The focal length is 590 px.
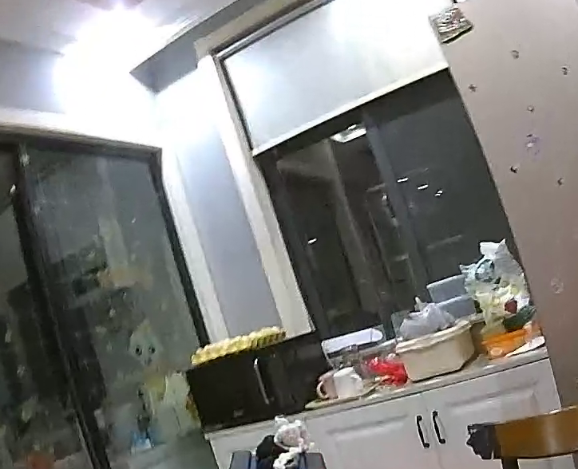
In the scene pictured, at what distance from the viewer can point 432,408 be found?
6.116 ft

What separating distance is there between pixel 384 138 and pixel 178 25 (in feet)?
3.490

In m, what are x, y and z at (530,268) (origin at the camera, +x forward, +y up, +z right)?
(1.398, -0.071, 0.600)

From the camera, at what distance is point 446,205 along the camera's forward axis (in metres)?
2.346

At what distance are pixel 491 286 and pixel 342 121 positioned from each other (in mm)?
991

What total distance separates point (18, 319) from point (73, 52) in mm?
1268

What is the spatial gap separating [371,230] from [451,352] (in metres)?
0.746

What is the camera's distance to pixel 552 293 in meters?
1.372

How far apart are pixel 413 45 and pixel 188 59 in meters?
1.110

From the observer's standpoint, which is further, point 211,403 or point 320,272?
point 320,272

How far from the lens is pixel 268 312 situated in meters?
2.638

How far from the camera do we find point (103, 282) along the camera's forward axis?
232.1cm

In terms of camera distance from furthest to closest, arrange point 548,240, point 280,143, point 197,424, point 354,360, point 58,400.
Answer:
point 280,143 → point 197,424 → point 354,360 → point 58,400 → point 548,240

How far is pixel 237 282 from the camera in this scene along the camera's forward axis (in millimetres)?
2716

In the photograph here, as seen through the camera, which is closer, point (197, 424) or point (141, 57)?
point (197, 424)

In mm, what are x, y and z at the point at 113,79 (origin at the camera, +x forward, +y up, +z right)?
(2730, 768, -832)

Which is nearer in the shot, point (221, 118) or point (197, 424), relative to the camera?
point (197, 424)

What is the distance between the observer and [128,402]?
219.8 centimetres

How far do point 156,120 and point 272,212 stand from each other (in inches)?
31.04

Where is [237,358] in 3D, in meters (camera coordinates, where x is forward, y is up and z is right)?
(2.222, -0.469, -0.196)

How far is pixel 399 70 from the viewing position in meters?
2.415

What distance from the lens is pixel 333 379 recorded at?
85.49 inches

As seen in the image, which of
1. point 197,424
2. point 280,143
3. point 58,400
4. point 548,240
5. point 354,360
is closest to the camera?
point 548,240
